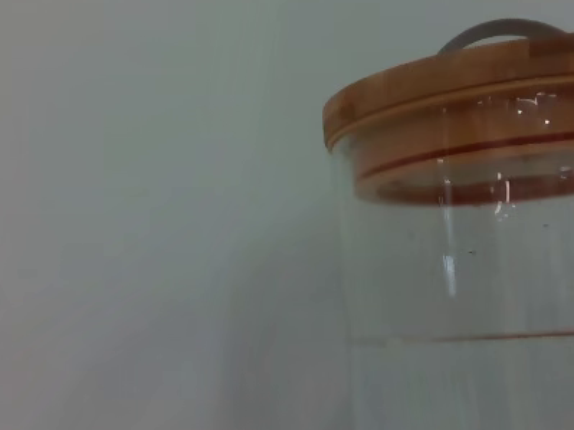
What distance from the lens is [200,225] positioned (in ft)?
1.405

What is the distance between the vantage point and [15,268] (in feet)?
1.363

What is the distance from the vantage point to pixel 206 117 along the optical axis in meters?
0.440

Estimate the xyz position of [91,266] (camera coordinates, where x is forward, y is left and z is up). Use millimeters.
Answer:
(419, 93, -25)

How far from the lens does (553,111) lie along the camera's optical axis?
27.2 cm

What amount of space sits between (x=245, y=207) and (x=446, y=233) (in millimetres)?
139

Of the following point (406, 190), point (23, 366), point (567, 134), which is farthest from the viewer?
point (23, 366)

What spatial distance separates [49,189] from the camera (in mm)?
425

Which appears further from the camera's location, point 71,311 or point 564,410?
point 71,311

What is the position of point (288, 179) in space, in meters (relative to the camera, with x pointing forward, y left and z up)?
(0.438, -0.001, 0.018)

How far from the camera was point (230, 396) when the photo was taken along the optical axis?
1.359 ft

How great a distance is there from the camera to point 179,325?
417mm

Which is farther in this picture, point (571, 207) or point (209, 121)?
point (209, 121)

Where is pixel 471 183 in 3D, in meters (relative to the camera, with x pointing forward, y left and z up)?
(0.302, -0.063, 0.011)

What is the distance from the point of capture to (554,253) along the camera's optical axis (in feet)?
1.018

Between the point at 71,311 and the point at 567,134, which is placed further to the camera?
the point at 71,311

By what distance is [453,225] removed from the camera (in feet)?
1.036

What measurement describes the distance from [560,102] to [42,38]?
0.274 metres

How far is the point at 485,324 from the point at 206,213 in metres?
0.165

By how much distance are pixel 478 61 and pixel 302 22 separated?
198mm

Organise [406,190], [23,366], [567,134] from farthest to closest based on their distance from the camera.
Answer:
1. [23,366]
2. [406,190]
3. [567,134]

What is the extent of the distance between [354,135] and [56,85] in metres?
0.187

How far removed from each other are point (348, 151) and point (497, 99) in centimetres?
6.9
